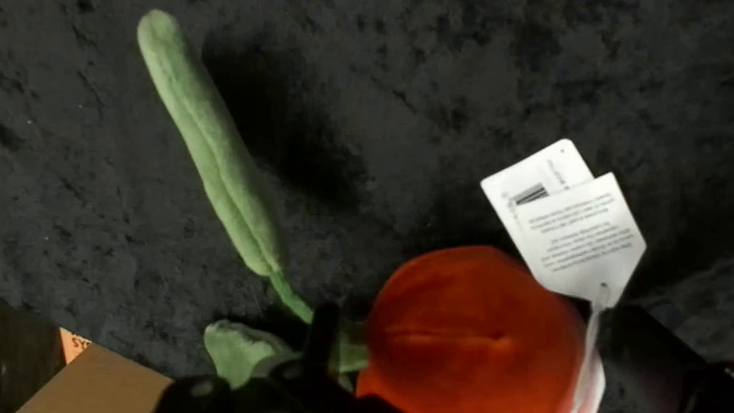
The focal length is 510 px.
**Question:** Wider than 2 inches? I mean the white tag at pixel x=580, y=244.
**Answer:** no

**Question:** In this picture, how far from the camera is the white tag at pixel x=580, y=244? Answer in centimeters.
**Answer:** About 16.3 centimeters.

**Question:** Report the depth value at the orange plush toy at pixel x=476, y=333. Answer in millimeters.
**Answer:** It's about 147 millimeters away.

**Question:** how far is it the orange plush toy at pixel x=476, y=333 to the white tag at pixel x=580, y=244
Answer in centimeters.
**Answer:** Looks like 4.7 centimeters.

